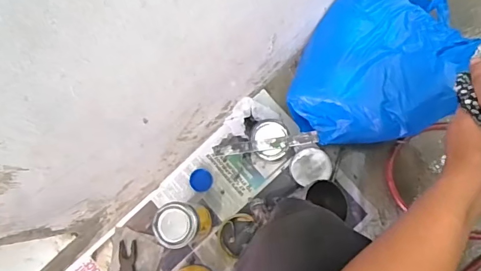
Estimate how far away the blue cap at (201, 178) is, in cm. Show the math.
Endpoints: (188, 180), (213, 180)
True size: about 4.7 cm
Size in the image = 213 - 188 = 25 px
Focal length: about 400 px
Distance from the camera = focal length * true size / size in the image = 400 * 4.7 / 25 = 75.2 cm
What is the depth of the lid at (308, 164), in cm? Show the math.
Endpoints: (290, 172), (330, 159)
True size: about 8.0 cm
Size in the image = sqrt((330 - 290)^2 + (172 - 159)^2) = 42 px
Distance from the camera = focal length * true size / size in the image = 400 * 8.0 / 42 = 76.2 cm
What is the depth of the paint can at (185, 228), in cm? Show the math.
Endpoints: (152, 225), (212, 225)
True size: about 10.5 cm
Size in the image = 212 - 152 = 60 px
Distance from the camera = focal length * true size / size in the image = 400 * 10.5 / 60 = 70.0 cm
